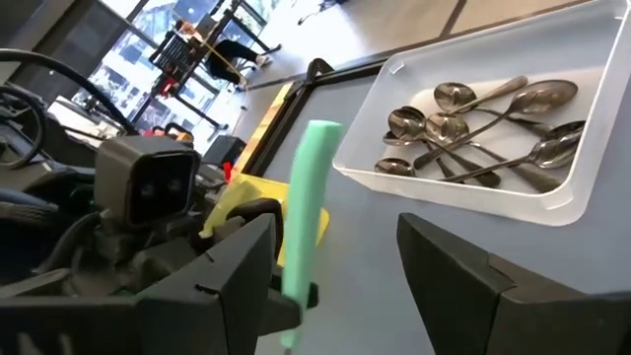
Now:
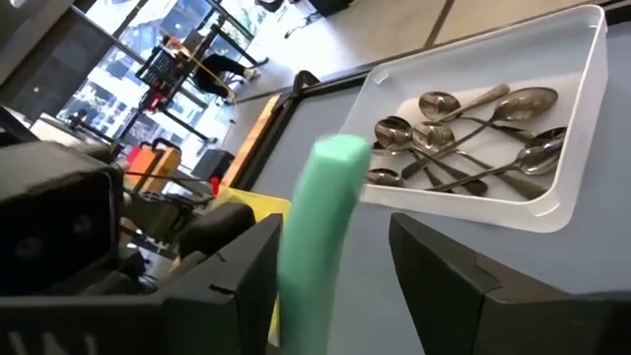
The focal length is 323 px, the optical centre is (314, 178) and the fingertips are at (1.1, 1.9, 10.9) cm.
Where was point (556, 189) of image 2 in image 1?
[571, 183]
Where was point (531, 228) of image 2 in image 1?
[543, 221]
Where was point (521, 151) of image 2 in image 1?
[536, 144]
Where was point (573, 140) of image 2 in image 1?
[591, 134]
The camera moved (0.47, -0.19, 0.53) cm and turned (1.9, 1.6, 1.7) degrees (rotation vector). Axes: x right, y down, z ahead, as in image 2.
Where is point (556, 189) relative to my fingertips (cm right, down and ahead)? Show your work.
In image 1: (571, 183)
Lens distortion: small
With the camera's turn undone = (571, 183) rotated by (-1.9, -1.6, -1.7) degrees = (557, 186)
Disparity in y = 186 - 189 = -3 px, too small to triangulate
Depth by eye: about 21.0 cm
Right of the camera: about 16.0 cm
Down from the camera: about 0.8 cm
From the fingertips = (right, down, depth) - fingertips = (16.0, 0.8, 21.0) - (1.1, 1.9, 10.9) = (14.9, -1.1, 10.1) cm
Between the fingers? no
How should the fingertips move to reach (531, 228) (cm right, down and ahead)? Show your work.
In image 1: (543, 221)
Lens distortion: small
With the camera's turn undone = (543, 221) rotated by (-1.9, -1.6, -1.7) degrees = (532, 224)
Disparity in y = 224 - 228 = -4 px, too small to triangulate
Depth by eye: about 25.8 cm
Right of the camera: about 17.6 cm
Down from the camera: about 4.1 cm
From the fingertips = (right, down, depth) - fingertips = (17.6, 4.1, 25.8) - (1.1, 1.9, 10.9) = (16.5, 2.2, 14.9) cm
Between the fingers? no
